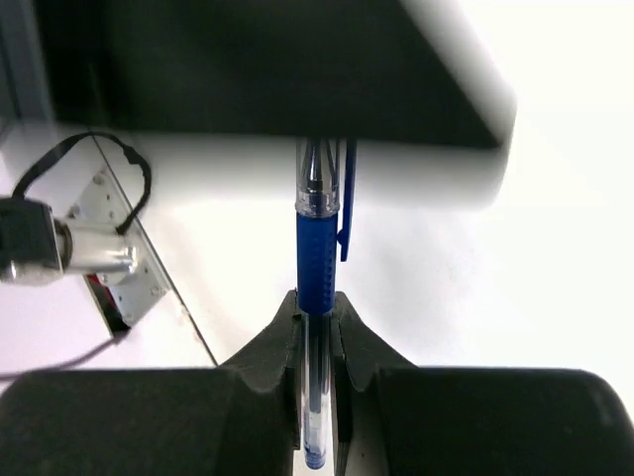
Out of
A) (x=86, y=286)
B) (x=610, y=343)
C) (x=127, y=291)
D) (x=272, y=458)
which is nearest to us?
(x=272, y=458)

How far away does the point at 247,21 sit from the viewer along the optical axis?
0.211ft

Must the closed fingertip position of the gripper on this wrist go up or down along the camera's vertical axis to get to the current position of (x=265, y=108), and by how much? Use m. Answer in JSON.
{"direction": "up", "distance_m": 0.045}

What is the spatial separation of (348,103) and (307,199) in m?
0.03

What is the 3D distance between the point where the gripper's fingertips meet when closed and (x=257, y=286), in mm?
276

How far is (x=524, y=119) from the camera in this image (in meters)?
0.31

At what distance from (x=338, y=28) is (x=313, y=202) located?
0.04 meters

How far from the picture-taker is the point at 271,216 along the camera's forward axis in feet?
1.34

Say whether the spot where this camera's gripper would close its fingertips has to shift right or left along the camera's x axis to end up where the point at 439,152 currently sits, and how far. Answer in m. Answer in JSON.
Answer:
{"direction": "right", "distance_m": 0.024}

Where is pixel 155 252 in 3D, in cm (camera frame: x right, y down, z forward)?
(-21.0, 1.2, 48.2)

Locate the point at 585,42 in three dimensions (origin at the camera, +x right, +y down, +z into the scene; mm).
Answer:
(197, -151, 289)

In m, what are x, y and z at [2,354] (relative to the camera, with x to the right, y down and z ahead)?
(-0.522, 0.181, 0.626)

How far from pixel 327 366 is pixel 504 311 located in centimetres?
23.9

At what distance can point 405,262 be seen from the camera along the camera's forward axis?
0.35 m

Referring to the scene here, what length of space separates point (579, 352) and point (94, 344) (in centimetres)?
55.8

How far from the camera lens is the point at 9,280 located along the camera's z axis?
37.4cm

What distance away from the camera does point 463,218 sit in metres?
0.33

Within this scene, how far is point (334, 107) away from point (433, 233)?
0.28 metres

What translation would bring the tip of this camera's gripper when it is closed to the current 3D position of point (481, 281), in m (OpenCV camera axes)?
(0.132, 0.010, 0.169)

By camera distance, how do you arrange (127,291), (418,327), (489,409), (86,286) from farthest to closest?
(86,286) → (127,291) → (418,327) → (489,409)

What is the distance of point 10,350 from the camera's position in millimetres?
616

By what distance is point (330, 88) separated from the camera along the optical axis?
0.224ft

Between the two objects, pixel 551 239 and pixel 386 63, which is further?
pixel 551 239

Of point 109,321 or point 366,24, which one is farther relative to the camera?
point 109,321

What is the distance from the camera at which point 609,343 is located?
28.0 centimetres

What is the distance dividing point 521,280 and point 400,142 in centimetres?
27.7
